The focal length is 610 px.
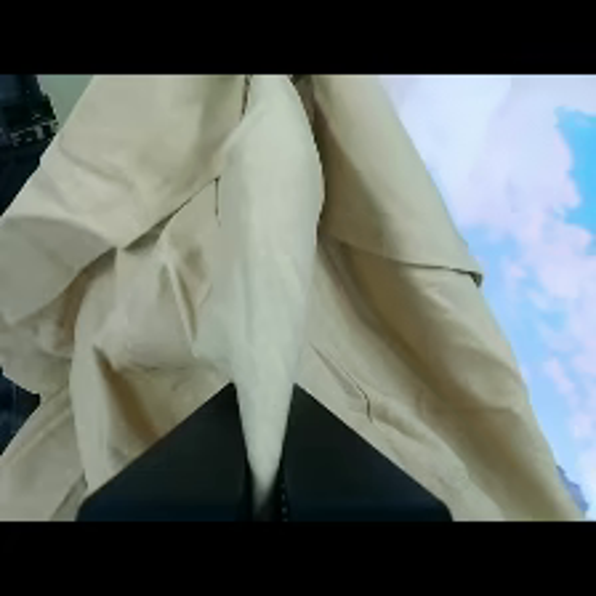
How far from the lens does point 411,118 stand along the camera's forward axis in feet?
2.263
